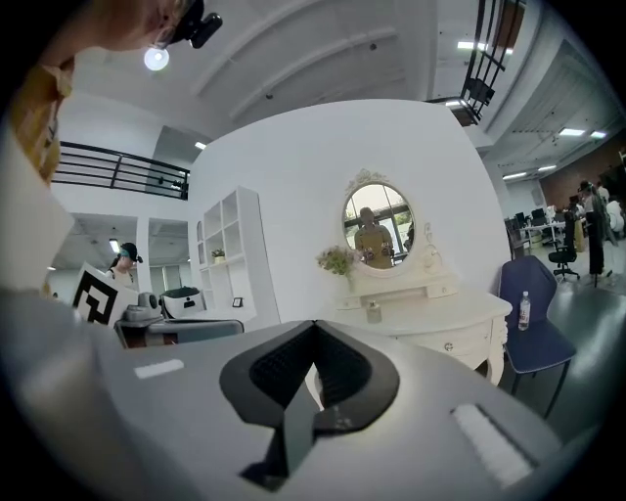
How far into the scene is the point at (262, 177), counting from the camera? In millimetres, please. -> 1370 millimetres
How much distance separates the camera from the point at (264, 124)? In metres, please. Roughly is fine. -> 1.42 metres
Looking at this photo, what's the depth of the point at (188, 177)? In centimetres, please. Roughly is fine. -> 258 centimetres
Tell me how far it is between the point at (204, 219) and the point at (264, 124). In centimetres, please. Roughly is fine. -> 134 centimetres
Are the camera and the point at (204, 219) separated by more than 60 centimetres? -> Yes
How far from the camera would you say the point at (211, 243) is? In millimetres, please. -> 1469 millimetres
